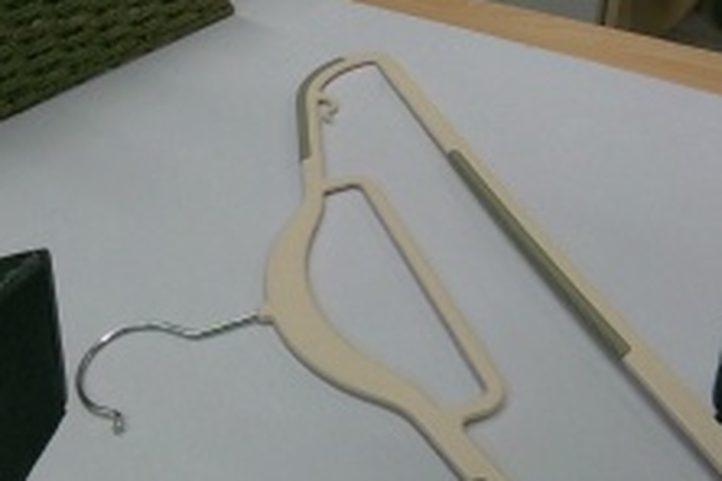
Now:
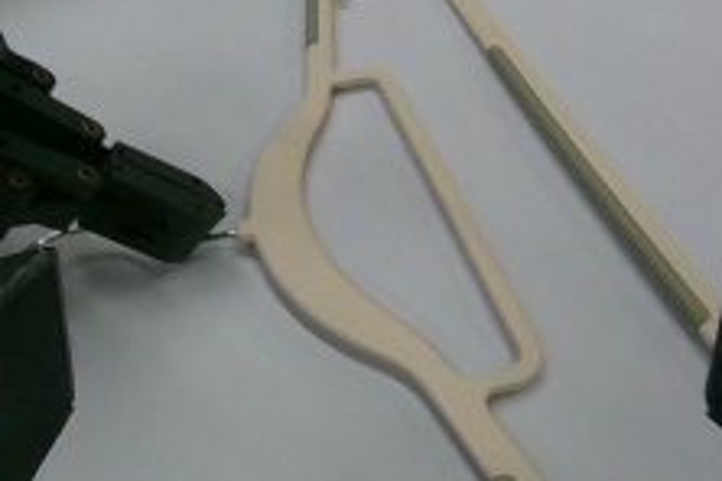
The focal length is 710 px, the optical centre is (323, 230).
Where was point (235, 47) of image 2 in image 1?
[242, 158]
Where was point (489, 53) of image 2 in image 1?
[450, 156]
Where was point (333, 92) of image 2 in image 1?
[325, 194]
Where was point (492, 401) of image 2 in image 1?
[467, 425]
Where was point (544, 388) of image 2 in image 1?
[507, 413]
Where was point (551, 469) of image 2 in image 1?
[514, 474]
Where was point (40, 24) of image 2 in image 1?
[73, 146]
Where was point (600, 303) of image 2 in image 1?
[547, 347]
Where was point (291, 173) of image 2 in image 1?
[295, 259]
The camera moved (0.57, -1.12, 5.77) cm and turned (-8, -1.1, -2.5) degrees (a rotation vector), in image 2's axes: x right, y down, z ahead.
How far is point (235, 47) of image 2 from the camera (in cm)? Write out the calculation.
Same point in image 1: (242, 158)
Lens distortion: small
Corrected for the turn = (242, 158) rotated by (8, 1.1, 2.5) degrees = (259, 53)
Disparity in x = 259 − 235 = 24 px
Pixels from centre = 259 − 323 = -64 px
Depth = (focal length × move right − pixels from centre × move ahead) ÷ disparity = (710 × 0.57 − (-64) × 5.77) ÷ 24 = (404.7 − (-369.28)) ÷ 24 = 773.98 ÷ 24 = 32.2 cm
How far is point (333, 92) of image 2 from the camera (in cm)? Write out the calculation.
Same point in image 1: (325, 194)
Lens distortion: small
Corrected for the turn = (325, 194) rotated by (8, 1.1, 2.5) degrees = (343, 94)
Disparity in x = 343 − 333 = 10 px
Pixels from centre = 343 − 323 = 20 px
Depth = (focal length × move right − pixels from centre × move ahead) ÷ disparity = (710 × 0.57 − 20 × 5.77) ÷ 10 = (404.7 − 115.4) ÷ 10 = 289.3 ÷ 10 = 28.9 cm
